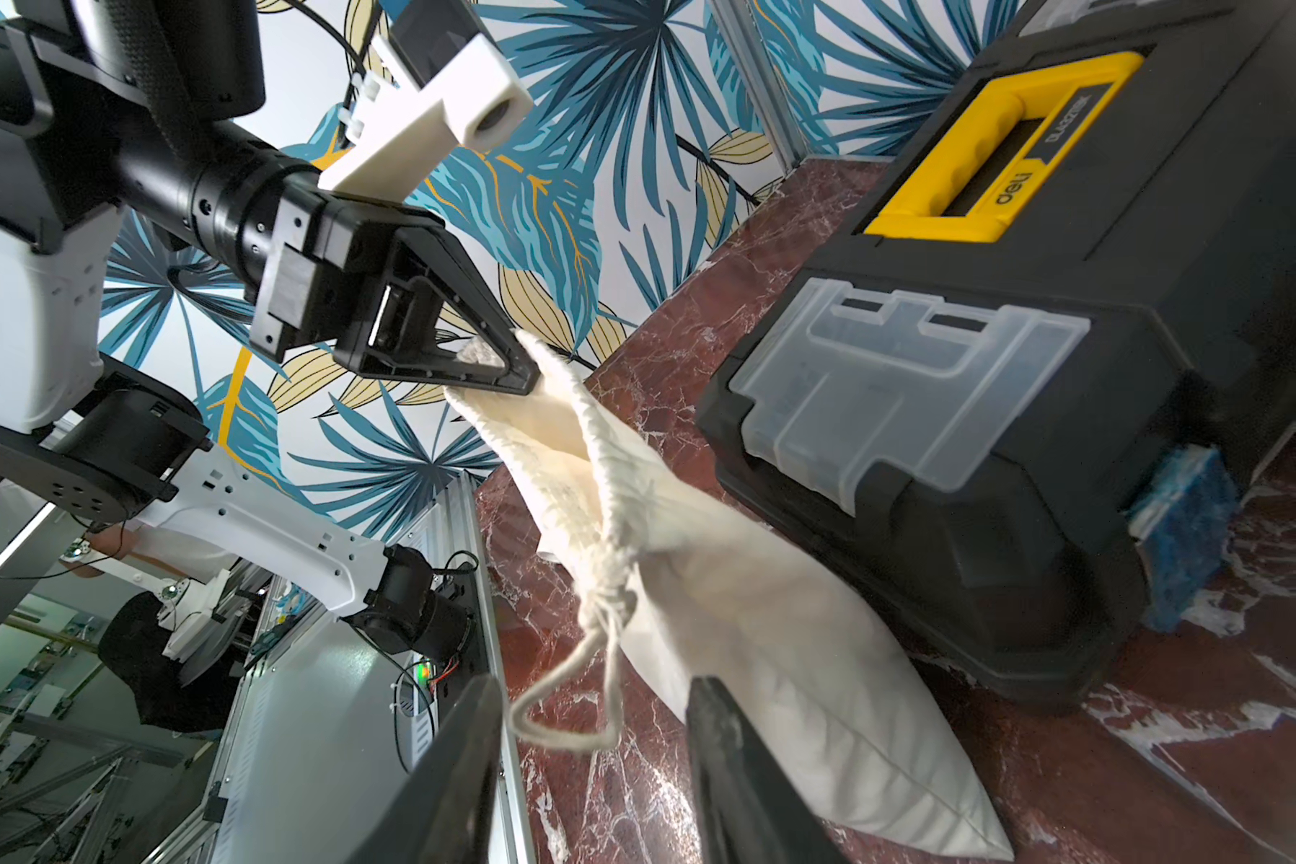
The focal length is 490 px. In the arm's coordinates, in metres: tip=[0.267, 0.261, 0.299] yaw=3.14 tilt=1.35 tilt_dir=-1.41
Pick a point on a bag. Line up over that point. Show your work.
Bag: at (836, 739)
Spot straight below the gripper: (791, 818)
Error right in the image ≈ 0.014 m
Error up in the image ≈ 0.026 m
Image right, in the arm's axes = (cos(yaw), sin(yaw)) = (cos(3.14), sin(3.14)) = (-1.000, 0.002)
Image up, in the arm's axes = (-sin(yaw), cos(yaw)) = (-0.002, -1.000)
Move = error right * image right + error up * image up = 0.014 * (-1.000, 0.002) + 0.026 * (-0.002, -1.000) = (-0.014, -0.026) m
Target = tip + move = (0.267, 0.261) + (-0.014, -0.026) = (0.253, 0.235) m
Length of the move = sqrt((-0.014)^2 + (-0.026)^2) = 0.030 m
Already lined up (within 0.02 m)? 0.030 >= 0.02, so no
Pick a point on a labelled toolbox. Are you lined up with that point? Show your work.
Labelled toolbox: at (1038, 318)
Spot straight below the gripper: (791, 818)
Error right in the image ≈ 0.145 m
Error up in the image ≈ 0.134 m
Image right, in the arm's axes = (cos(yaw), sin(yaw)) = (cos(3.14), sin(3.14)) = (-1.000, 0.002)
Image up, in the arm's axes = (-sin(yaw), cos(yaw)) = (-0.002, -1.000)
Move = error right * image right + error up * image up = 0.145 * (-1.000, 0.002) + 0.134 * (-0.002, -1.000) = (-0.145, -0.134) m
Target = tip + move = (0.267, 0.261) + (-0.145, -0.134) = (0.122, 0.127) m
Length of the move = sqrt((-0.145)^2 + (-0.134)^2) = 0.197 m
Lined up (within 0.02 m)? 0.197 >= 0.02, so no
